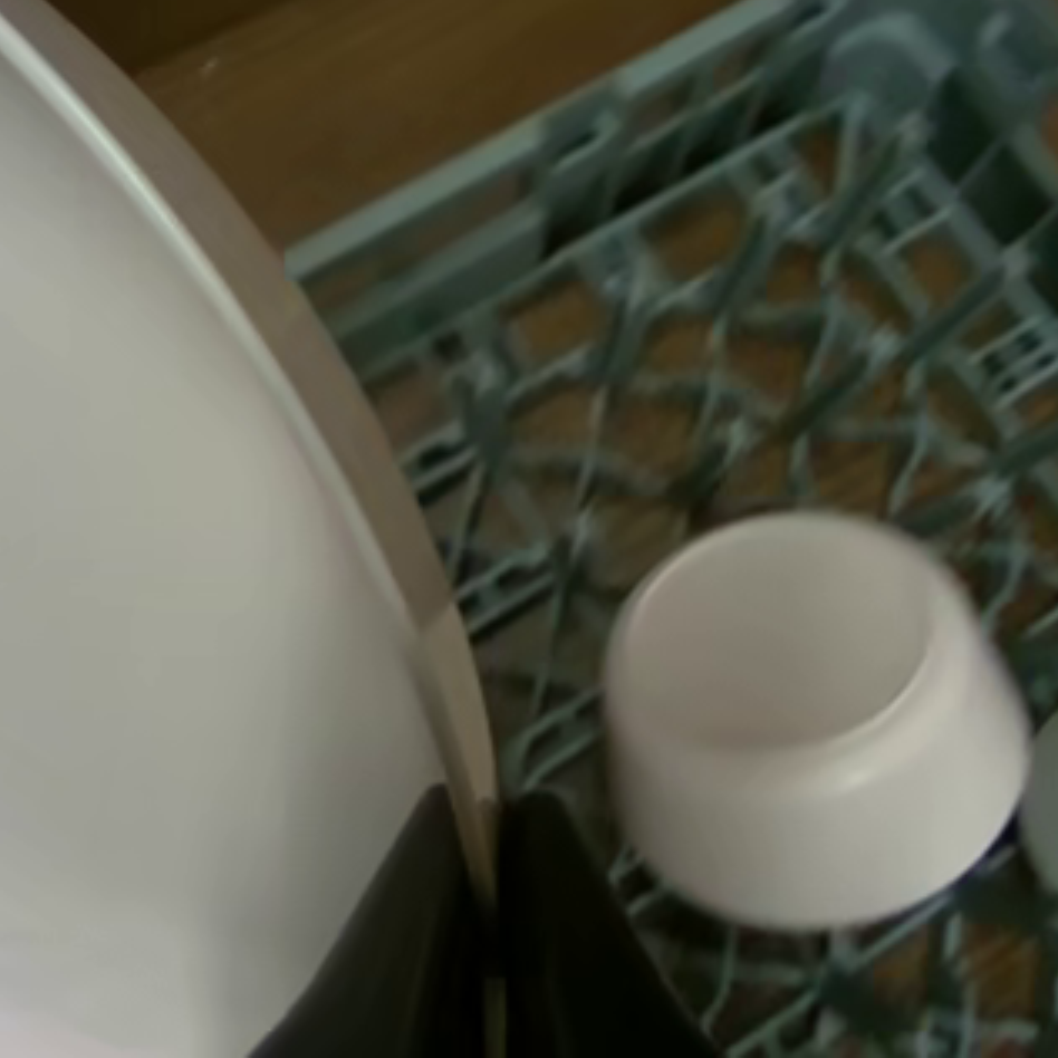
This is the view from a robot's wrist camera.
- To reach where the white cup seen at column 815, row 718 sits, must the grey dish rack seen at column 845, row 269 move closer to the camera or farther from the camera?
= closer
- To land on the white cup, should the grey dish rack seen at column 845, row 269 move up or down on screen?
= down
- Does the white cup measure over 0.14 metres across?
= Nope
